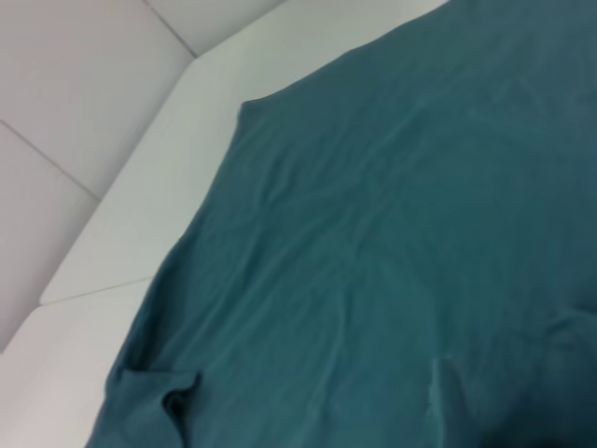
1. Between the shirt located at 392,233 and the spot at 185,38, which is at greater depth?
The spot at 185,38 is further away.
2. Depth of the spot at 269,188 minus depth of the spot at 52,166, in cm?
-33.7 cm.
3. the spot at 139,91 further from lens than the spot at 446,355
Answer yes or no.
Yes.
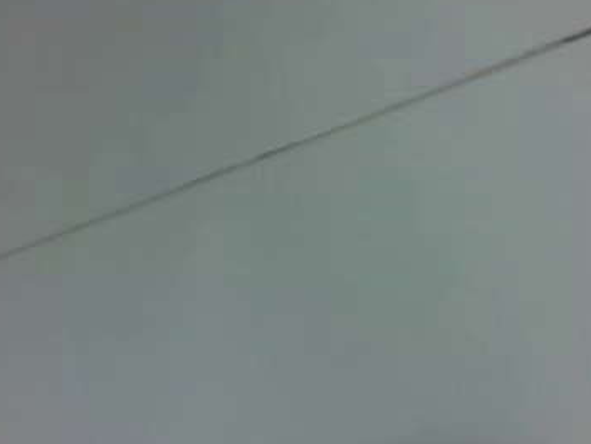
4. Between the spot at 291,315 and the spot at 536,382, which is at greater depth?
The spot at 291,315 is further away.
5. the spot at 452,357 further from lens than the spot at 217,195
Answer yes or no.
No.
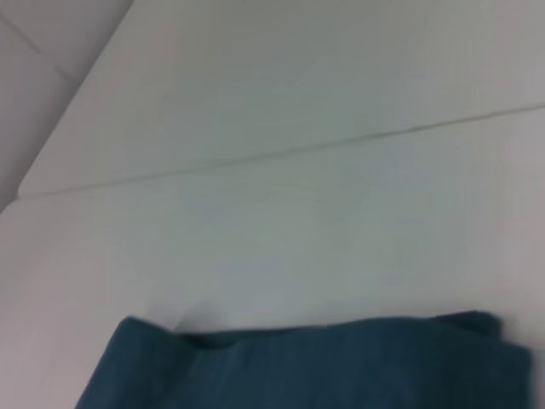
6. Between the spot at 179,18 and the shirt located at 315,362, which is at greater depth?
The spot at 179,18 is further away.
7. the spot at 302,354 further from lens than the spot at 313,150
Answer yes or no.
No.
